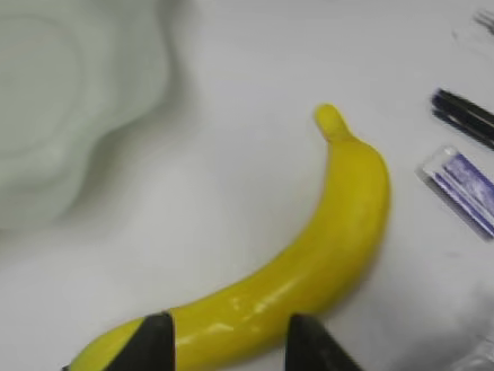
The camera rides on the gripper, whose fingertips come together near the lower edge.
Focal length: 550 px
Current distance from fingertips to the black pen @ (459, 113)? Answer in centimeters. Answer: It measures 21.6 centimeters.
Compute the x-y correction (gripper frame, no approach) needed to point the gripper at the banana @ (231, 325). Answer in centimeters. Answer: Move 0.4 centimeters right and 6.6 centimeters down.
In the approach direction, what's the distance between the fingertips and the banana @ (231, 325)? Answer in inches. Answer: Roughly 4.4 inches.
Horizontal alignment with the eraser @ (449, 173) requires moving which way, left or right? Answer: Right, as far as I can tell.
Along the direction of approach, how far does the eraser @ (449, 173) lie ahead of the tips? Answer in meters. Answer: Still 0.159 meters.
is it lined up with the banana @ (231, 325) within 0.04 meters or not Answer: no
